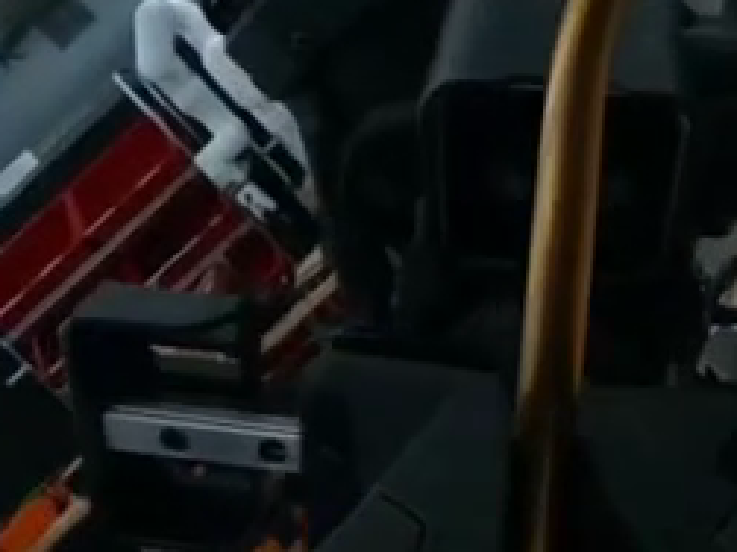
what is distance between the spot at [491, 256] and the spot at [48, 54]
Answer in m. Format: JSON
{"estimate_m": 5.15}

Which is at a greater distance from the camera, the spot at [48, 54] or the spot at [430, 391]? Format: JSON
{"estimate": "spot at [48, 54]"}

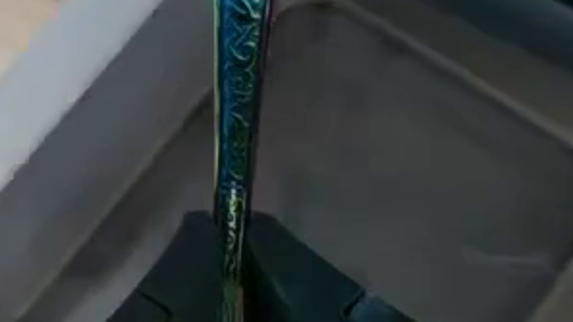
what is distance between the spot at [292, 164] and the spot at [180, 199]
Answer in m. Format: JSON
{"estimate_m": 0.04}

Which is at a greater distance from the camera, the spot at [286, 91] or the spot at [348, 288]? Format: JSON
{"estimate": "spot at [286, 91]"}

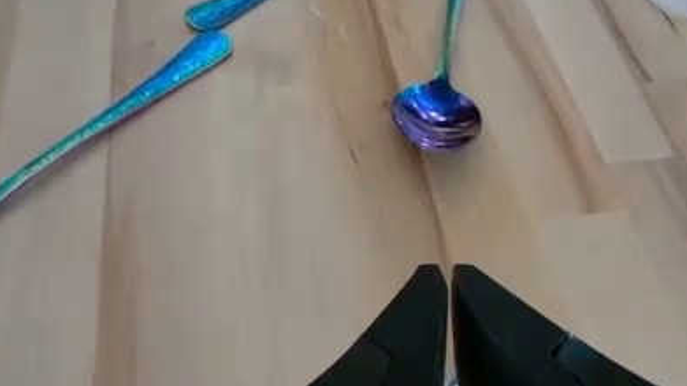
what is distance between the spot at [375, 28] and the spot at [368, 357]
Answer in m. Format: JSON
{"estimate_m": 0.27}

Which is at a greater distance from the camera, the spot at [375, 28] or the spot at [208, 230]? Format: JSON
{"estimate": "spot at [375, 28]"}

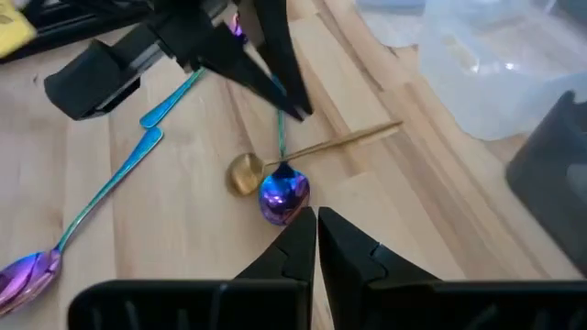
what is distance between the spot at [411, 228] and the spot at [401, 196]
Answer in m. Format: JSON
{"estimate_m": 0.03}

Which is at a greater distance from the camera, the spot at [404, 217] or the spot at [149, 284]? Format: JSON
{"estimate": "spot at [404, 217]"}

